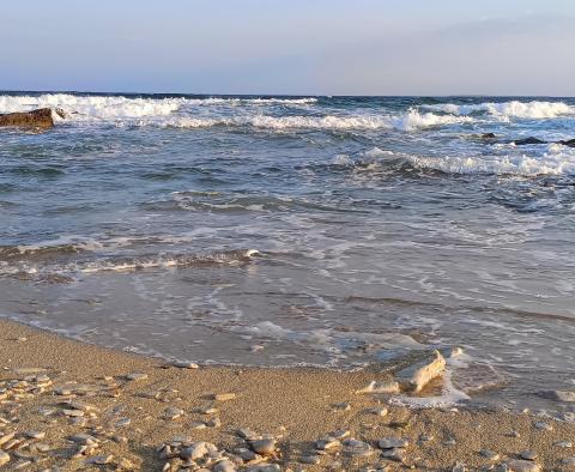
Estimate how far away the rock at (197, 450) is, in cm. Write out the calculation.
Opposite edges: (180, 455), (215, 446)
True span ~ 14.6 cm
Apparent span = sqrt((215 - 180)**2 + (455 - 446)**2) = 36 px
Focal length ~ 670 px
Distance from the camera = focal length * true span / apparent span = 670 * 14.6 / 36 = 271.7 cm
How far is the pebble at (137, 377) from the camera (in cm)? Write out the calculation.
Opposite edges: (124, 377), (147, 377)
True span ~ 12.3 cm
Apparent span = 147 - 124 = 23 px
Distance from the camera = focal length * true span / apparent span = 670 * 12.3 / 23 = 358.3 cm
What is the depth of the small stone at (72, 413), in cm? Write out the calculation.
Opposite edges: (63, 413), (84, 413)
True span ~ 9.4 cm
Apparent span = 84 - 63 = 21 px
Distance from the camera = focal length * true span / apparent span = 670 * 9.4 / 21 = 299.9 cm
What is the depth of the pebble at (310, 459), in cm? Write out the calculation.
Opposite edges: (299, 459), (320, 460)
True span ~ 8.5 cm
Apparent span = sqrt((320 - 299)**2 + (460 - 459)**2) = 21 px
Distance from the camera = focal length * true span / apparent span = 670 * 8.5 / 21 = 271.2 cm
